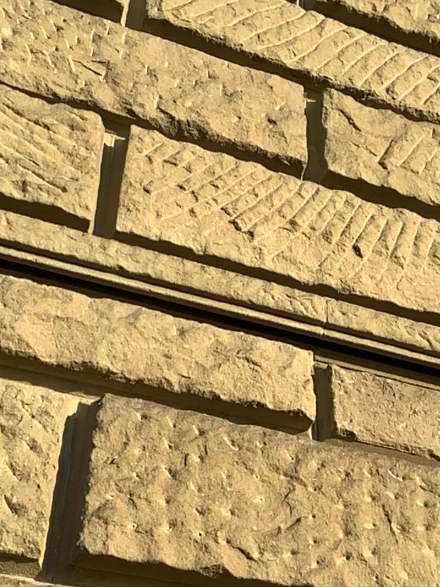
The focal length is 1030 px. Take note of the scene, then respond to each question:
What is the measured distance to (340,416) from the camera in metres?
2.80

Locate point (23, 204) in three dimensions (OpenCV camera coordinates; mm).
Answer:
(-528, -238, 2831)

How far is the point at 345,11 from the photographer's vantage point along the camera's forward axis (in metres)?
4.06

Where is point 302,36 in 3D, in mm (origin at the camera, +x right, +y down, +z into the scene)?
(309, -958, 3852)

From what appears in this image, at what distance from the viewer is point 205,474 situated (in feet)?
7.99

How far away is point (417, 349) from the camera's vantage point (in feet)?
9.86

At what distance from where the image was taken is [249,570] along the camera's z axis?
7.65 ft

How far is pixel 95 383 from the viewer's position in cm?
256

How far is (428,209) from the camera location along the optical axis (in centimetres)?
342

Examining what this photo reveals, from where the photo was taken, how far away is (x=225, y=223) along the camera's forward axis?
121 inches

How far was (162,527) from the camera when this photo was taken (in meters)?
2.32

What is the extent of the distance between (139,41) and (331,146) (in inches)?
28.8

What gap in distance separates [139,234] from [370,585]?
1166 millimetres

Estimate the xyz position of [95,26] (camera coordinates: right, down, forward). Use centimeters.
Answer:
(-41, -88, 346)

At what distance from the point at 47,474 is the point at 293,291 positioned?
0.97m
